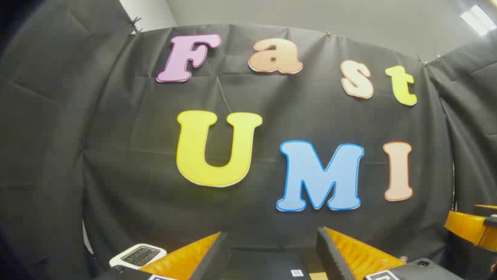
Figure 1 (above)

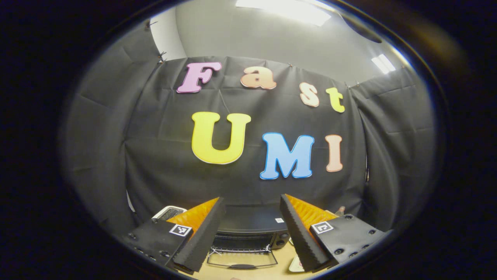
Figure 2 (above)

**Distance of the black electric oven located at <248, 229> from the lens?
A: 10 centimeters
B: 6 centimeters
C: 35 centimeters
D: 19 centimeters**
C

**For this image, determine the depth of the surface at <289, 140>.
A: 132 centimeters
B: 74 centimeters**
B

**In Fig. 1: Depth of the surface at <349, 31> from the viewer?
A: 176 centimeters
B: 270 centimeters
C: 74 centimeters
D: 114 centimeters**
A

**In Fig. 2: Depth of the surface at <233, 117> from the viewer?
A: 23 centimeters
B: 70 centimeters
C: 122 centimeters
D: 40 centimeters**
B

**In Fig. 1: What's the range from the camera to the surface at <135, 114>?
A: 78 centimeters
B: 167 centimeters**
A

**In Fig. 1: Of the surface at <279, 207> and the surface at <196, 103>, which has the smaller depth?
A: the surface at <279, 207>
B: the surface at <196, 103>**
A

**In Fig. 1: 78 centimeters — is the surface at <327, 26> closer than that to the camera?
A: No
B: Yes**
A

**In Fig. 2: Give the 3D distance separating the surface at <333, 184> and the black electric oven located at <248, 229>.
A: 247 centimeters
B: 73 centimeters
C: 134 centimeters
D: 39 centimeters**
B

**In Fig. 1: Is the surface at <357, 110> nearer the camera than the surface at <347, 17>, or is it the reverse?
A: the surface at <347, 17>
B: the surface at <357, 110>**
B

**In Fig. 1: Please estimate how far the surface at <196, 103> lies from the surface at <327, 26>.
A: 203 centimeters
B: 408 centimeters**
A

